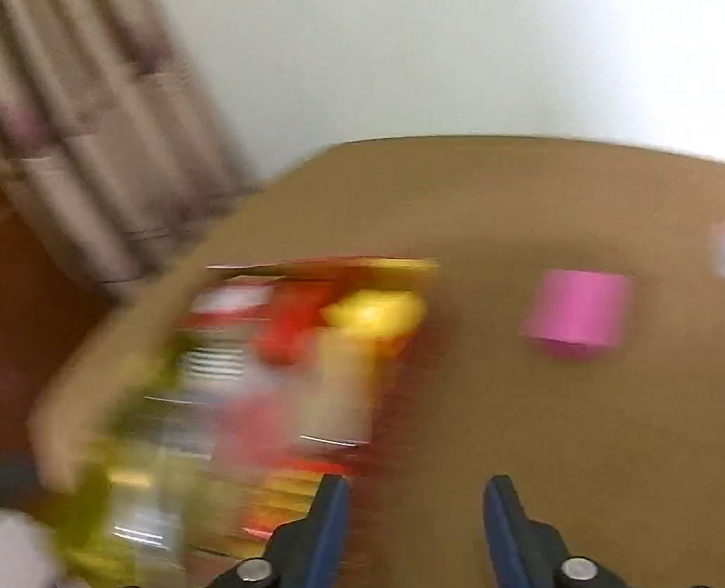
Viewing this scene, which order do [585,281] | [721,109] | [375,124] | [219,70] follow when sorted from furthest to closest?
[219,70], [375,124], [721,109], [585,281]

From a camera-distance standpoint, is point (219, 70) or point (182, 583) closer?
point (182, 583)

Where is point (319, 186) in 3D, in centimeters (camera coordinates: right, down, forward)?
(-5.7, -14.0, 55.3)

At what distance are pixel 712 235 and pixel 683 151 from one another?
16.4cm

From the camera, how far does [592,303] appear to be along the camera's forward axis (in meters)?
0.225

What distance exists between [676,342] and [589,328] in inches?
2.17

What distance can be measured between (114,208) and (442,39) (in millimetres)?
681

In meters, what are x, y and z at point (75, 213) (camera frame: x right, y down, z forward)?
(-0.570, -0.186, 0.723)

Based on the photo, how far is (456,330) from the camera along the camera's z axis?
265 millimetres

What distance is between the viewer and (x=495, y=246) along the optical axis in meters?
0.322

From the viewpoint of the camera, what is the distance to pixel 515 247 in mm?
313

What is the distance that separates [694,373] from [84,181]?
95.1 cm

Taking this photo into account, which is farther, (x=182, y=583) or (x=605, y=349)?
(x=605, y=349)

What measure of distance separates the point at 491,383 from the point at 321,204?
33.7 centimetres

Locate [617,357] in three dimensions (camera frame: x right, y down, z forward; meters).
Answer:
(0.138, 0.030, 0.206)

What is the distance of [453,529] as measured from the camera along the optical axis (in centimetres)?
16.9

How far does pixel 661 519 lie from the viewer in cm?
13.3

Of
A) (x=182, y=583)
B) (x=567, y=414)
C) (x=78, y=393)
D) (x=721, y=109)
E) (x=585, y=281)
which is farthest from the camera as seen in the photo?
(x=78, y=393)

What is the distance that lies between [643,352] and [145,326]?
456 millimetres

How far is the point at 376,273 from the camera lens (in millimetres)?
263

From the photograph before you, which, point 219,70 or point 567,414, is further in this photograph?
point 219,70

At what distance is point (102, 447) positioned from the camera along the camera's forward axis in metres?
0.236

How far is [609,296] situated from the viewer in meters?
0.238
